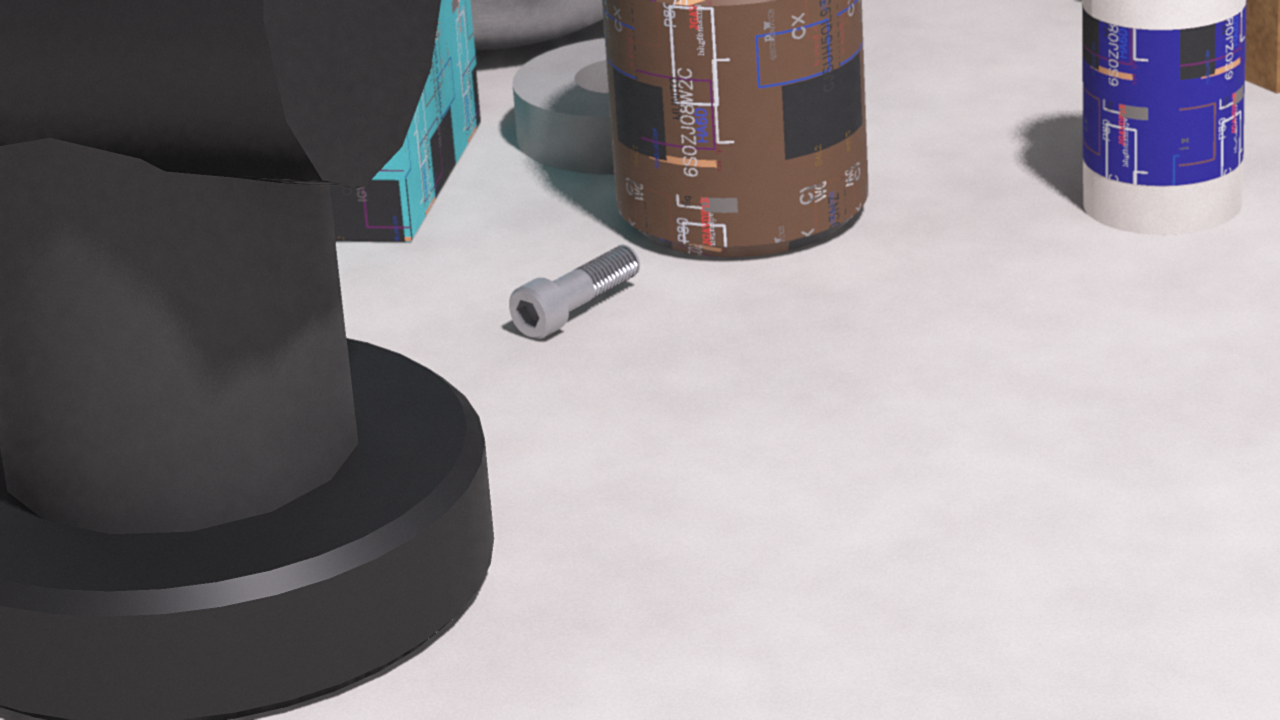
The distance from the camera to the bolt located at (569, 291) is 91.6 centimetres.
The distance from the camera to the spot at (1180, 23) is 92.3 centimetres.
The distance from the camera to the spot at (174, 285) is 72.6 centimetres.
